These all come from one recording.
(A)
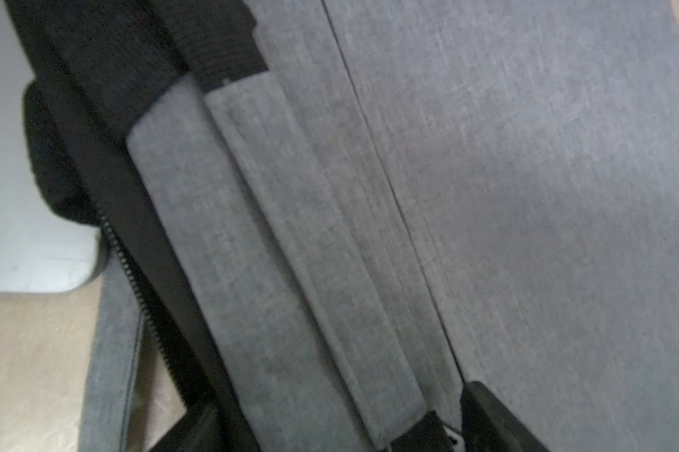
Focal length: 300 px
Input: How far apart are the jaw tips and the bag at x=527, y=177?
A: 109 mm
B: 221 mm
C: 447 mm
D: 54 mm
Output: A: 109 mm
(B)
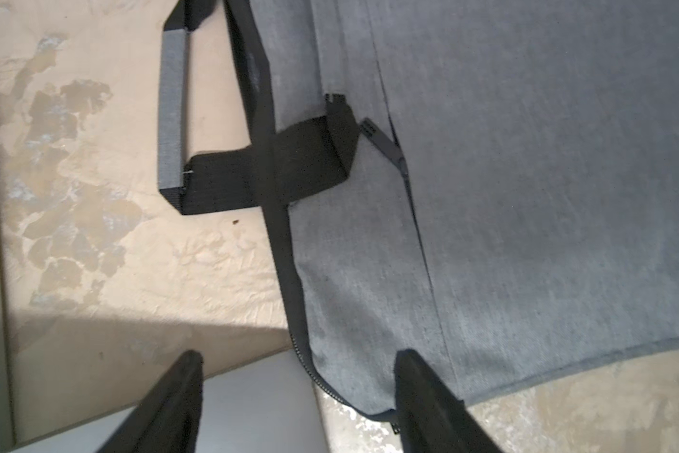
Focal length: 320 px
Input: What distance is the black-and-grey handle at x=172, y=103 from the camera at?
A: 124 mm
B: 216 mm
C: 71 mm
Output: B: 216 mm
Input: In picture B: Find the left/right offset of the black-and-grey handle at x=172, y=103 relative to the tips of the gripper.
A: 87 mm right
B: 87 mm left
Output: B: 87 mm left
